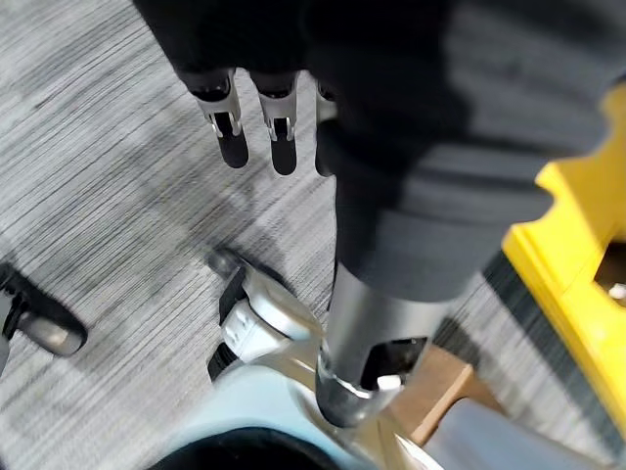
I need to know which of the point at (x=245, y=438) and the point at (x=45, y=301) is farther from the camera. Answer in JSON.
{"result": "point at (x=45, y=301)"}
Camera-to-point at (x=63, y=33) range? Report lengths in millimeters. Answer in JSON.
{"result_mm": 495}
From the viewpoint of this shot, is the point at (x=168, y=226) under 1000 millimetres away? Answer in JSON.
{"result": true}
distance from the point at (x=63, y=33) to the point at (x=459, y=229)? Report lengths in millimeters. Answer in JSON.
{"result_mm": 727}
Identify whichever of the point at (x=95, y=223) and the point at (x=572, y=233) lies farther from the camera. Answer in JSON.
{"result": "point at (x=95, y=223)"}
please estimate depth for the point at (x=459, y=229)
Report lengths in millimeters. Answer in JSON.
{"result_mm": 66}
